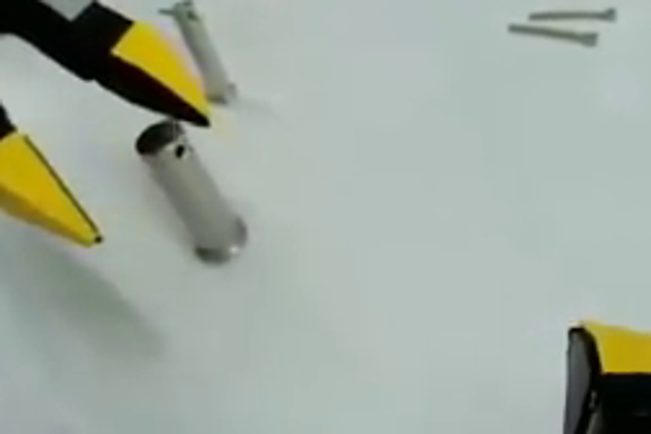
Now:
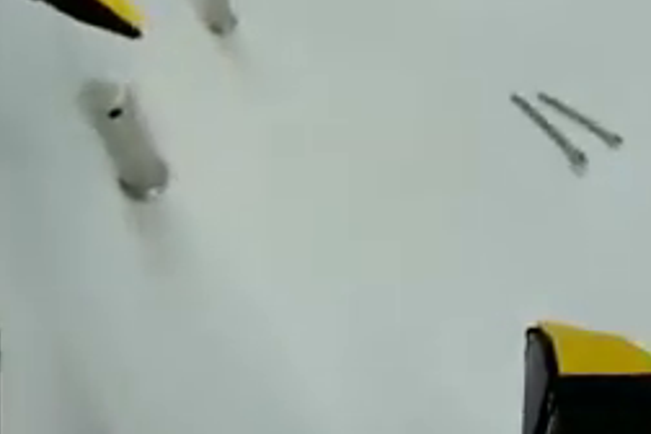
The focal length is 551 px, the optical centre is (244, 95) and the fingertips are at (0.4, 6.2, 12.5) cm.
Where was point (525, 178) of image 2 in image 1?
[544, 81]
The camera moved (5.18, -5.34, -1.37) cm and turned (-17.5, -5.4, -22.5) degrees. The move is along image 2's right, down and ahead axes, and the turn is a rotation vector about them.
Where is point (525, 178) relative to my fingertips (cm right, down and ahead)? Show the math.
Match in image 1: (544, 81)
Lens distortion: too large to triangulate
Depth ≈ 23.2 cm
Right of the camera ≈ 13.1 cm
Down from the camera ≈ 3.9 cm
From the fingertips = (right, down, depth) - fingertips = (13.1, 3.9, 23.2) - (0.4, 6.2, 12.5) = (12.7, -2.3, 10.7) cm
Is that point where the fingertips would close? no
